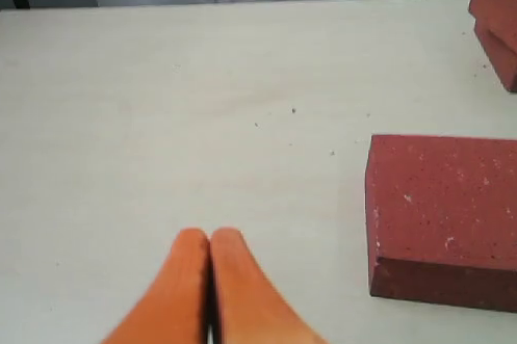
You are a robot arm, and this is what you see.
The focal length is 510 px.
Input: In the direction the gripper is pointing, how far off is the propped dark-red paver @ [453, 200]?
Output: 21.2cm
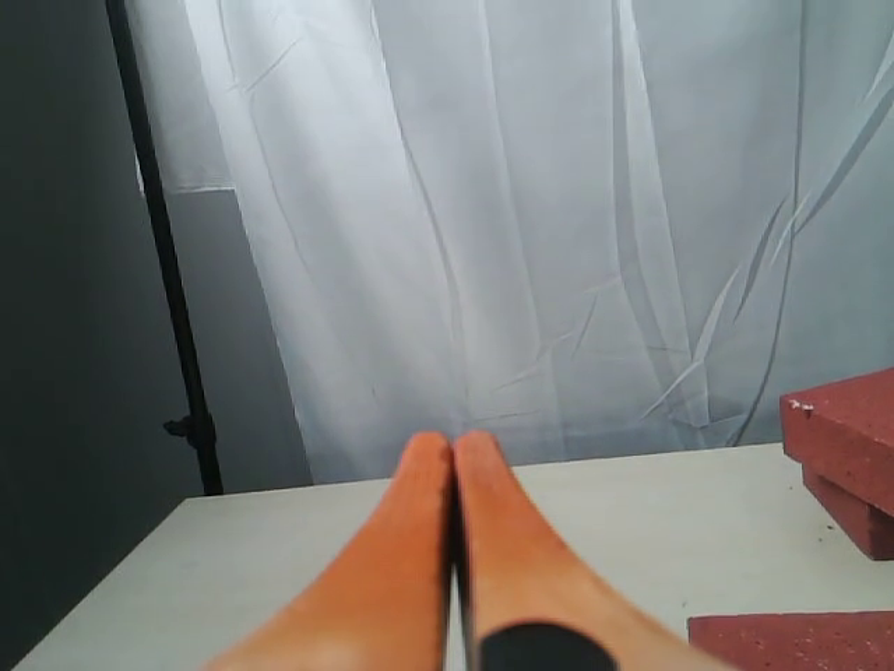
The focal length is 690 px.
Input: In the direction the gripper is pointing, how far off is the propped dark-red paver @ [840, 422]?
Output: 31.3cm
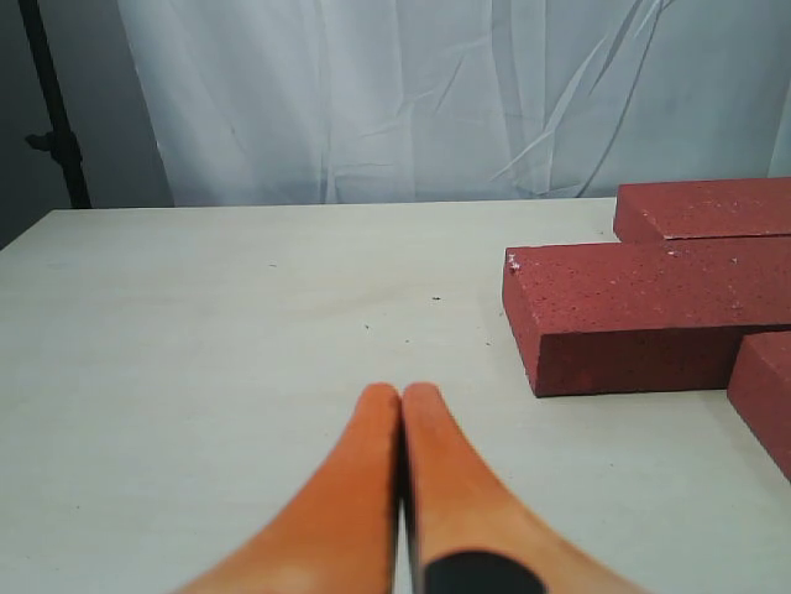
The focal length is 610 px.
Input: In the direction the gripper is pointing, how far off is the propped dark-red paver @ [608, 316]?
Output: 25.6cm
